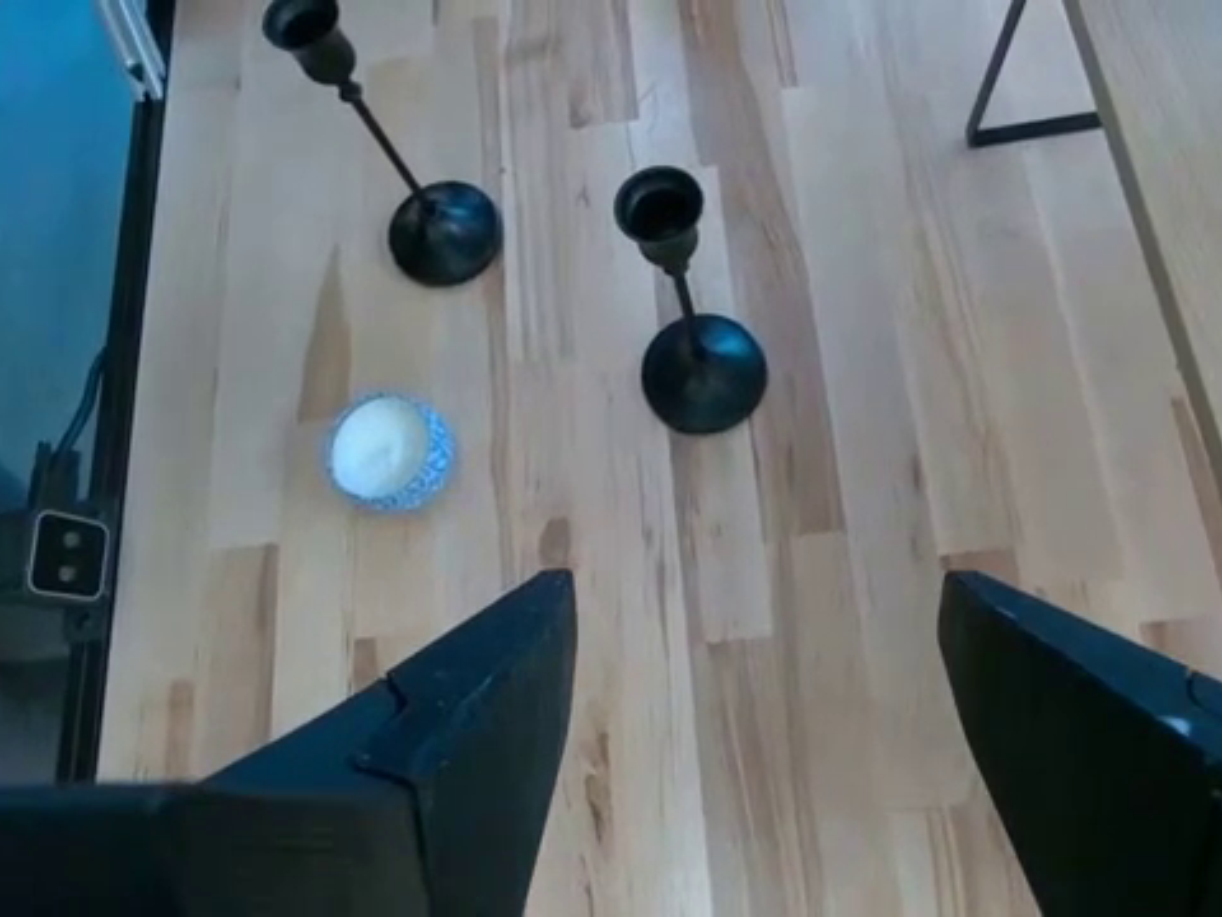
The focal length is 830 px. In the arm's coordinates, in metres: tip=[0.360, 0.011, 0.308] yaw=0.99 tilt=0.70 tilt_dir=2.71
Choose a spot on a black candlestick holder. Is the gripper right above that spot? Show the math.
Black candlestick holder: pixel (444, 238)
Spot straight below the gripper: (798, 711)
Error right in the picture ~ -0.194 m
Error up in the picture ~ 0.264 m
Picture right, in the arm's axes = (cos(yaw), sin(yaw)) = (cos(0.99), sin(0.99)) = (0.549, 0.836)
Picture up, in the arm's axes = (-sin(yaw), cos(yaw)) = (-0.836, 0.549)
Move = error right * picture right + error up * picture up = -0.194 * (0.549, 0.836) + 0.264 * (-0.836, 0.549) = (-0.327, -0.017) m
Goal = tip + move = (0.360, 0.011) + (-0.327, -0.017) = (0.033, -0.006) m
Length of the move = sqrt((-0.327)**2 + (-0.017)**2) = 0.327 m
Lined up (within 0.02 m)? 0.327 >= 0.02, so no
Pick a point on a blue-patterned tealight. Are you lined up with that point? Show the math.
Blue-patterned tealight: pixel (388, 436)
Spot straight below the gripper: (798, 711)
Error right in the picture ~ -0.210 m
Error up in the picture ~ 0.138 m
Picture right, in the arm's axes = (cos(yaw), sin(yaw)) = (cos(0.99), sin(0.99)) = (0.549, 0.836)
Picture up, in the arm's axes = (-sin(yaw), cos(yaw)) = (-0.836, 0.549)
Move = error right * picture right + error up * picture up = -0.210 * (0.549, 0.836) + 0.138 * (-0.836, 0.549) = (-0.231, -0.100) m
Goal = tip + move = (0.360, 0.011) + (-0.231, -0.100) = (0.129, -0.089) m
Length of the move = sqrt((-0.231)**2 + (-0.100)**2) = 0.252 m
Lined up (within 0.02 m)? 0.252 >= 0.02, so no
